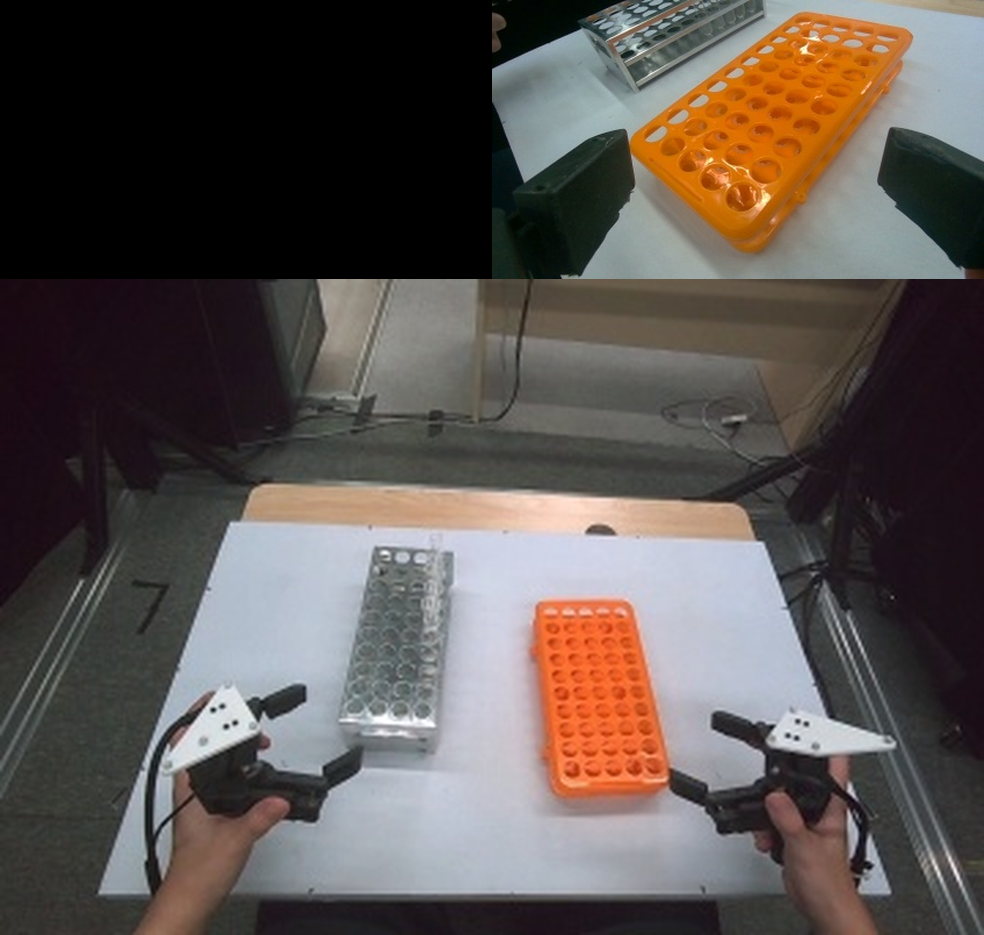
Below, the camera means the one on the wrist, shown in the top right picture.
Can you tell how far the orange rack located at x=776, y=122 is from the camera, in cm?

17.9 cm.

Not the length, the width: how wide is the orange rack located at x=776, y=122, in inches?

5.0 in.

